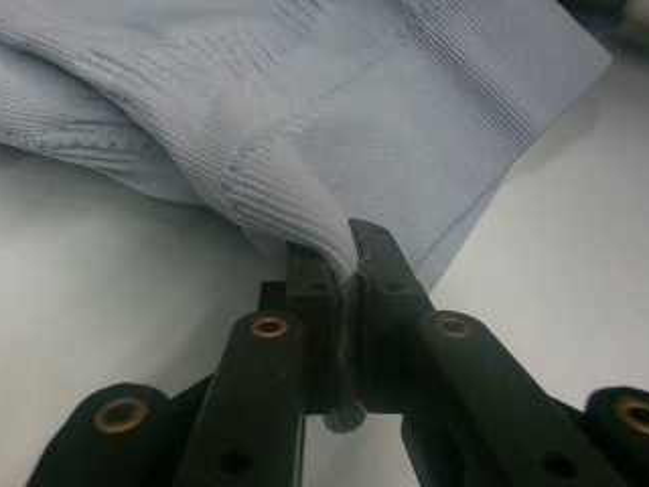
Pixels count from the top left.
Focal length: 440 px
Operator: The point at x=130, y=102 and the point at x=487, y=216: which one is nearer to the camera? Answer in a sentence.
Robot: That's the point at x=130, y=102.
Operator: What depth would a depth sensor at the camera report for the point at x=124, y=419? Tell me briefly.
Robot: Roughly 5.9cm.
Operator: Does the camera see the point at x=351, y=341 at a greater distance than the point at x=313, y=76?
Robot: no
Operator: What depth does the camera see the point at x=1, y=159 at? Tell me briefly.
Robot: Somewhere near 13.3cm.
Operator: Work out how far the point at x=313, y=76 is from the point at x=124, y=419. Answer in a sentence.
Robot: The distance is about 12.1cm.
